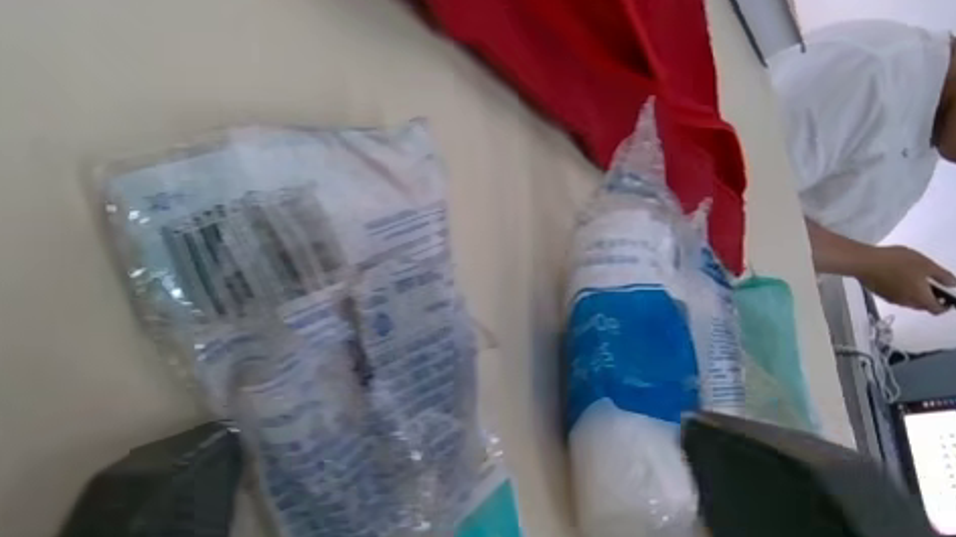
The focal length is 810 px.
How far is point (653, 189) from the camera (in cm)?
20.4
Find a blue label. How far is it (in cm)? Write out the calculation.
Location: (628, 349)
Edges: (568, 360), (693, 353)
Apparent span = √((693 - 568)² + (360 - 353)²) = 125 px
Real span ≈ 2.9 cm
Depth = focal length · real span / apparent span = 810 · 2.9 / 125 = 18.8 cm
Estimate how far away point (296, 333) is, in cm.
11.0
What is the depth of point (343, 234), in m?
0.12
